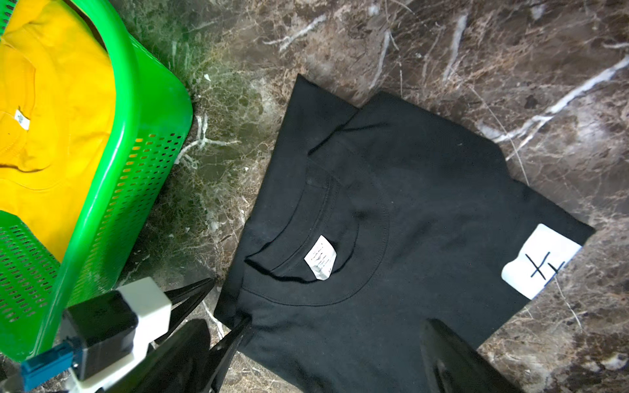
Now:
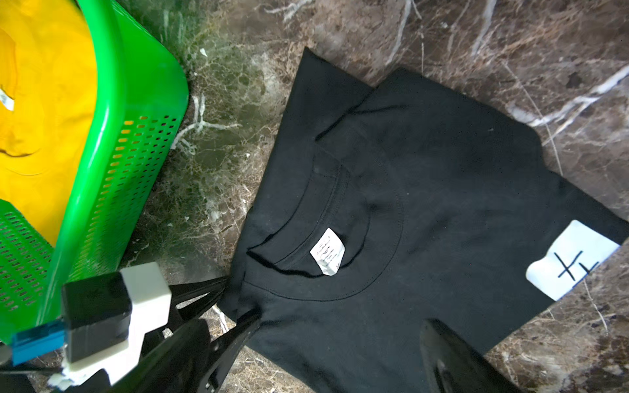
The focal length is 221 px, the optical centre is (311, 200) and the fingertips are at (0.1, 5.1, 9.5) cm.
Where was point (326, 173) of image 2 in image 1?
[318, 184]
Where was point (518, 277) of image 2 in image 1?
[495, 277]
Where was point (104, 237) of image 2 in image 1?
[108, 247]
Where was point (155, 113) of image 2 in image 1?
[162, 131]
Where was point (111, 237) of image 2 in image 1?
[114, 247]
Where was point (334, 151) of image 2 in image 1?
[325, 164]
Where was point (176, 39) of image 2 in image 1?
[182, 66]
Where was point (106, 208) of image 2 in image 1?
[113, 219]
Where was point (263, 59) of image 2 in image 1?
[261, 83]
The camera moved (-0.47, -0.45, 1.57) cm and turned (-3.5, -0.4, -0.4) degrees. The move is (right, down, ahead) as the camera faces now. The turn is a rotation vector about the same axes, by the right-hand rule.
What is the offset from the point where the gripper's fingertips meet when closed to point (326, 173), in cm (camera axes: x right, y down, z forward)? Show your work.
In image 1: (318, 184)
Lens distortion: small
Corrected for the turn = (318, 184) rotated by (3.5, 0.4, 0.4) degrees = (320, 170)
Disparity in x = 320 - 326 = -6 px, too small to triangulate
Depth ≈ 19.2 cm
Right of the camera = (x - centre x) * depth / focal length = (326 - 311) * 19.2 / 221 = 1.3 cm
Down from the camera = (y - centre y) * depth / focal length = (173 - 200) * 19.2 / 221 = -2.3 cm
From the fingertips = (right, down, depth) - fingertips = (1.3, -2.3, 19.2) - (0.1, 5.1, 9.5) = (1.2, -7.4, 9.7) cm
Between the fingers? no
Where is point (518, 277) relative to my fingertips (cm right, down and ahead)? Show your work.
In image 1: (495, 277)
Lens distortion: small
Corrected for the turn = (495, 277) rotated by (3.5, 0.4, 0.4) degrees = (494, 264)
Disparity in x = 494 - 518 = -24 px
Pixels from centre = 494 - 311 = 183 px
Depth = (focal length * move right - pixels from centre * move ahead) / disparity = (221 * (-0.47) - 183 * 1.57) / (-24) = (-103.87 - 287.31) / (-24) = -391.18 / (-24) = 16.3 cm
Right of the camera ≈ 15.4 cm
Down from the camera ≈ 5.3 cm
From the fingertips = (right, down, depth) - fingertips = (15.4, 5.3, 16.3) - (0.1, 5.1, 9.5) = (15.3, 0.2, 6.8) cm
Between the fingers? no
